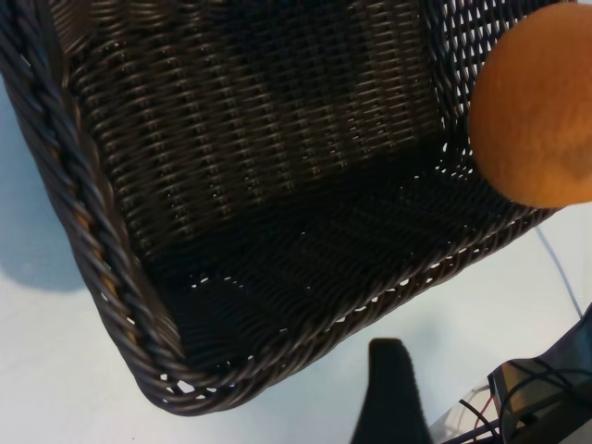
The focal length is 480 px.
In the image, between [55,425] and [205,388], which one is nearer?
[205,388]

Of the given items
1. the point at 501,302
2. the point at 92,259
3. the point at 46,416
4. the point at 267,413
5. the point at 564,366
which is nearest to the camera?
the point at 92,259

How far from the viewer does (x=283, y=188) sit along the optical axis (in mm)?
288

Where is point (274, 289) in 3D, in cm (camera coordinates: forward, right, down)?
(24.2, -1.4, 3.9)

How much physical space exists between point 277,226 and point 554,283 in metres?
0.303

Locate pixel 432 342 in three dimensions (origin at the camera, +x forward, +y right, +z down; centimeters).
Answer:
(36.9, 9.9, 10.0)

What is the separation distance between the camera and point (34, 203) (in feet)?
0.747

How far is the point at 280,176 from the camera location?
28.6 centimetres

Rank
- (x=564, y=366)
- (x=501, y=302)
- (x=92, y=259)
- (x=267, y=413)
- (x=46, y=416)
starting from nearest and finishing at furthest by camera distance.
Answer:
(x=92, y=259)
(x=46, y=416)
(x=267, y=413)
(x=501, y=302)
(x=564, y=366)

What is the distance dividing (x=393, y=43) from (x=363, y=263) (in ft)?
0.513

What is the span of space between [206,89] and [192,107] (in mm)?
13

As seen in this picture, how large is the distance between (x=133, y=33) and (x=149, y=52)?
1.1 cm

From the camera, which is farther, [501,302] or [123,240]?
[501,302]

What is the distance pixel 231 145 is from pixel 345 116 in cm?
8.0

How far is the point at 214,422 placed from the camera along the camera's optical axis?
0.291m

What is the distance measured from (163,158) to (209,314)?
83mm

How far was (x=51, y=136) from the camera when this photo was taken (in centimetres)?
15.8

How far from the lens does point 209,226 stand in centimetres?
26.5

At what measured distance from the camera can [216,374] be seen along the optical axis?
189 mm

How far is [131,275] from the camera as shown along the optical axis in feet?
0.576

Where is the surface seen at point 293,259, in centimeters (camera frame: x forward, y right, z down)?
(26.5, -0.5, 2.7)

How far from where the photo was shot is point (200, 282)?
264mm

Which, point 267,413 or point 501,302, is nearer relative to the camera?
point 267,413
